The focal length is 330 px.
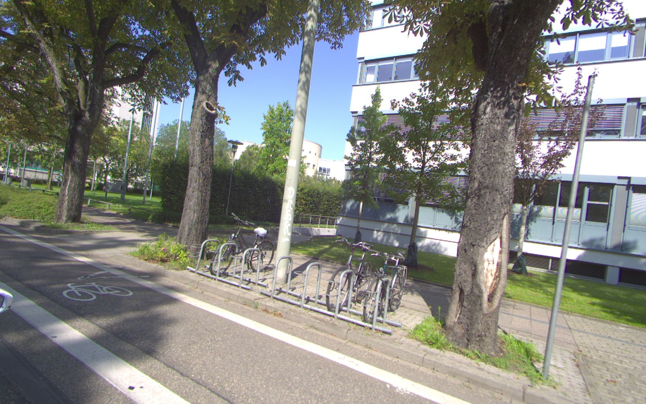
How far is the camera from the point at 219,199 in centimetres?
1819

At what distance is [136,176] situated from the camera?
173 ft

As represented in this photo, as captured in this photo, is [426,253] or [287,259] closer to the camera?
[287,259]

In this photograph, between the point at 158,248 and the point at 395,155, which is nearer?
the point at 158,248

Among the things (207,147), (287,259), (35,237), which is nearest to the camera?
(287,259)

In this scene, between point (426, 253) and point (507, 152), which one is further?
point (426, 253)

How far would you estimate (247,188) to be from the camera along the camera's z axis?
19.8 m

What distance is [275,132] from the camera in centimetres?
3217

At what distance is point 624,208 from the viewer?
1298 centimetres

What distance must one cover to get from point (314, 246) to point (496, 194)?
926 cm

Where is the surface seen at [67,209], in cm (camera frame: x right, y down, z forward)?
(-806, -4, 1042)

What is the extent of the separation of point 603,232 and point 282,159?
24702 mm

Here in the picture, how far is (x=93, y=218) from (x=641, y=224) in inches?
849

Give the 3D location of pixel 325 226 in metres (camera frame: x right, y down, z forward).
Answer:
(0.07, 1.20, 27.29)

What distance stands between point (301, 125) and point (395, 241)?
40.3 ft

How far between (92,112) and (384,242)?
13735mm

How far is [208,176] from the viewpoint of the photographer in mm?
7457

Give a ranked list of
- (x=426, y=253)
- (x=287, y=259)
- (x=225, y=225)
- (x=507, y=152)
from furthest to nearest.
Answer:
(x=225, y=225)
(x=426, y=253)
(x=287, y=259)
(x=507, y=152)

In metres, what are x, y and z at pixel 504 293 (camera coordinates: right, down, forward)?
(2.27, 1.01, 4.19)

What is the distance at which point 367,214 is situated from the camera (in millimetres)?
18565

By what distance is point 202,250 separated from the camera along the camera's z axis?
6460mm

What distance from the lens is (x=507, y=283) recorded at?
4187mm

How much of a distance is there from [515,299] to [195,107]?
8.44 metres
